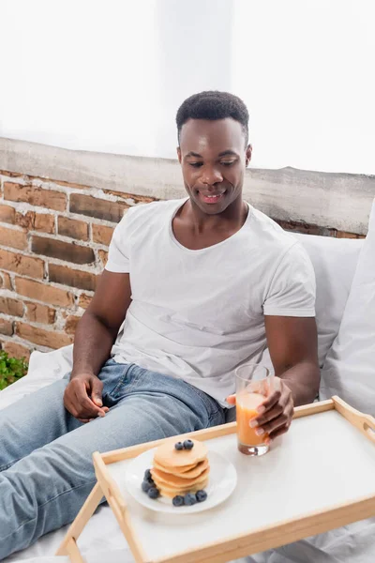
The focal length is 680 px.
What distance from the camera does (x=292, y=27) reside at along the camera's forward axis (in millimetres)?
1734

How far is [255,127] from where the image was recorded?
6.09 ft

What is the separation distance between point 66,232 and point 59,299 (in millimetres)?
267

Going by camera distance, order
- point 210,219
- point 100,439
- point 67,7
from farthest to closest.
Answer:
point 67,7
point 210,219
point 100,439

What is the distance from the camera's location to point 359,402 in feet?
4.84

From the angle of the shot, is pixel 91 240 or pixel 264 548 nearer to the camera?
pixel 264 548

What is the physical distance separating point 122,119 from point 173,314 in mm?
779

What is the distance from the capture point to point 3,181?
2492mm

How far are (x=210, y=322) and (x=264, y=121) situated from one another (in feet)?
1.99

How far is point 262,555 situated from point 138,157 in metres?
1.32

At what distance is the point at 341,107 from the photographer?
1717 mm

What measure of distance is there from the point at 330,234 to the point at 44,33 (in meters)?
1.15

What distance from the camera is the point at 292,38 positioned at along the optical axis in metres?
1.74

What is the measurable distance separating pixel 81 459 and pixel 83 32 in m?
1.38

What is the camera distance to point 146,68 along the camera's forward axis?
2031 millimetres

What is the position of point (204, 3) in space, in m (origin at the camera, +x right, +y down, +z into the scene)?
(0.05, -0.76, 1.85)

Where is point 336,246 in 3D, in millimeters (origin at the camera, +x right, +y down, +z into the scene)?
(366, -87, 1661)

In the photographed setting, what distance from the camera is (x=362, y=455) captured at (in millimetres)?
1143

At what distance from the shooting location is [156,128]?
206 cm

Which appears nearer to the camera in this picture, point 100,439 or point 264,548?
point 264,548

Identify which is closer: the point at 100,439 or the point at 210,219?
the point at 100,439

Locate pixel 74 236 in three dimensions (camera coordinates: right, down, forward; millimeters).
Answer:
(-394, -155, 2355)

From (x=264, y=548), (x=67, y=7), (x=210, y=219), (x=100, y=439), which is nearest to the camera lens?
(x=264, y=548)
